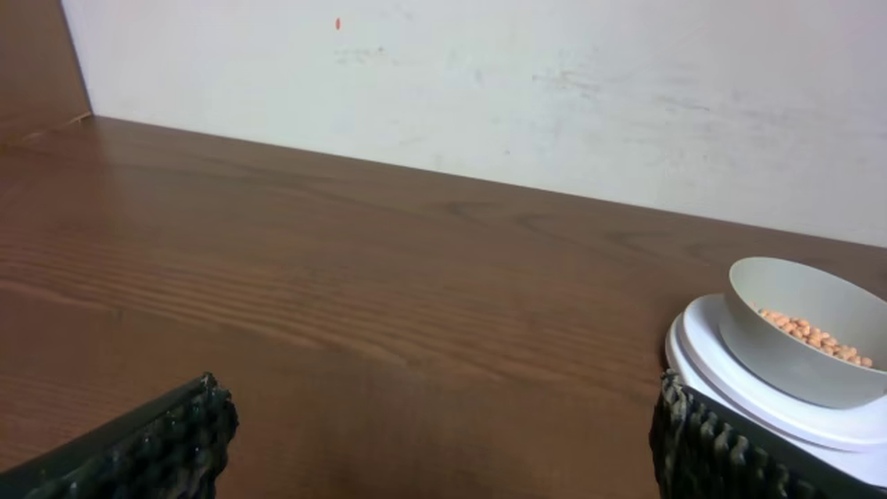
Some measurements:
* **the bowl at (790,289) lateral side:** right
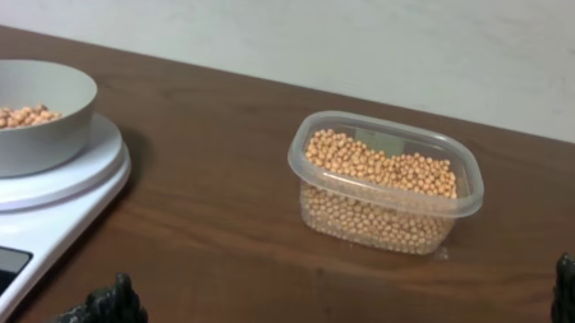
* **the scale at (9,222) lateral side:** left
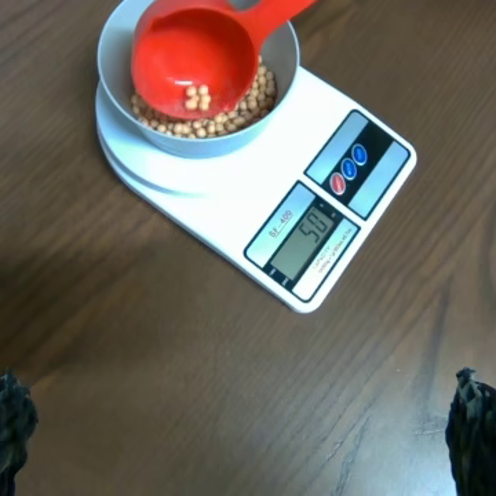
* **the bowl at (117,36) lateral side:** left
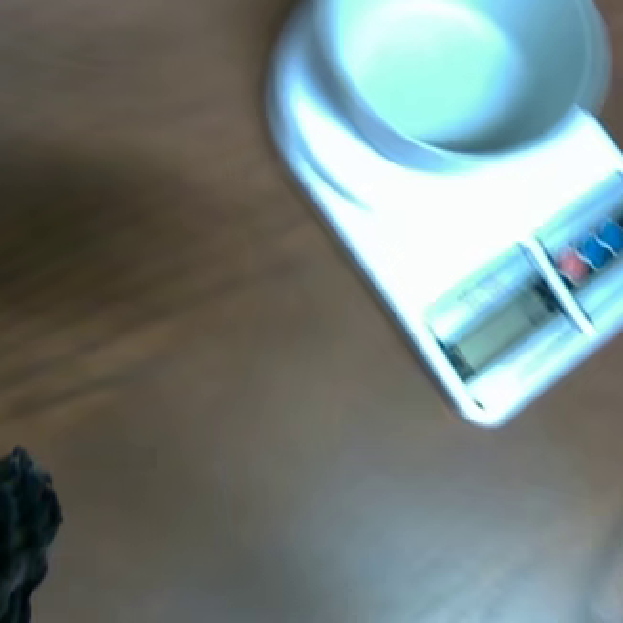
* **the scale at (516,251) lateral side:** right
